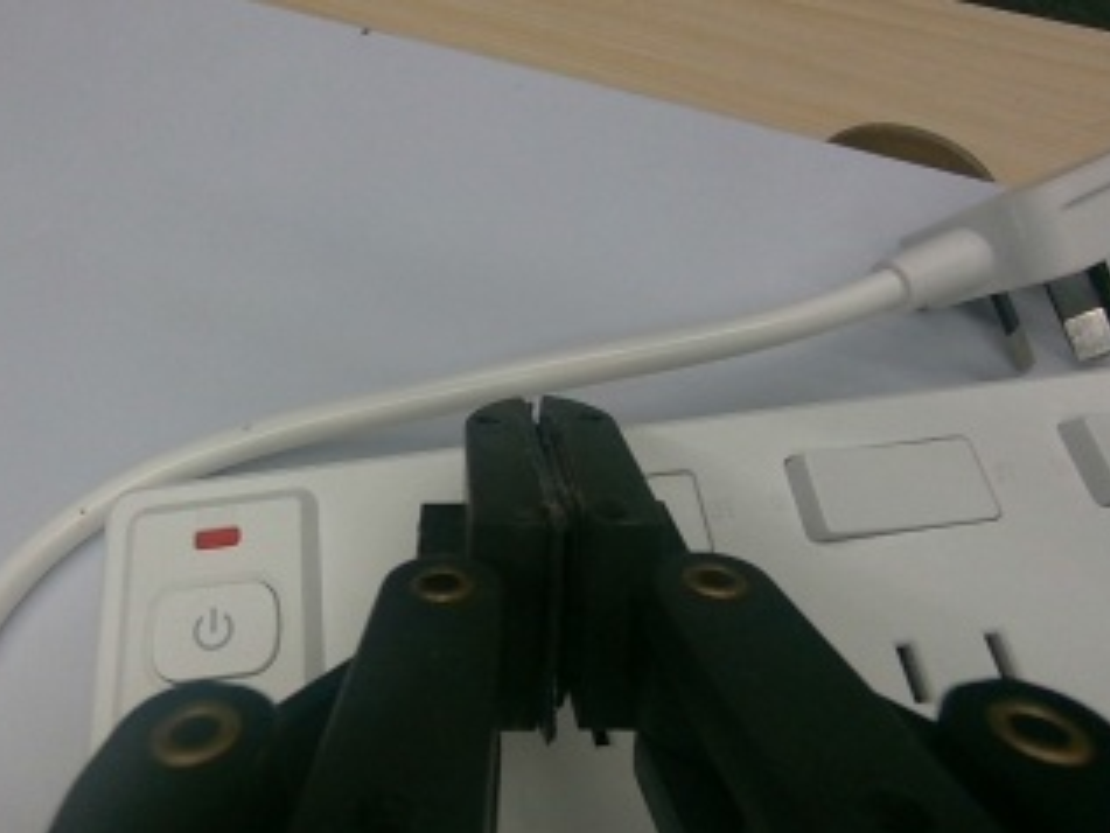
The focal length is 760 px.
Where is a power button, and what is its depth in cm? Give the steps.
Position in the image: (215, 638)
Endpoints: (150, 636), (280, 625)
Size in the image = √((280 − 150)² + (636 − 625)²) = 130 px
Real size ≈ 1.8 cm
Distance = focal length × real size / size in the image = 760 × 1.8 / 130 = 10.5 cm
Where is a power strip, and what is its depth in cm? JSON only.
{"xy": [971, 519], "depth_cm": 11.2}
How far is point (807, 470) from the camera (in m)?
0.115
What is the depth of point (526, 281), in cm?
16.6
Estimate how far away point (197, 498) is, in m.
0.118
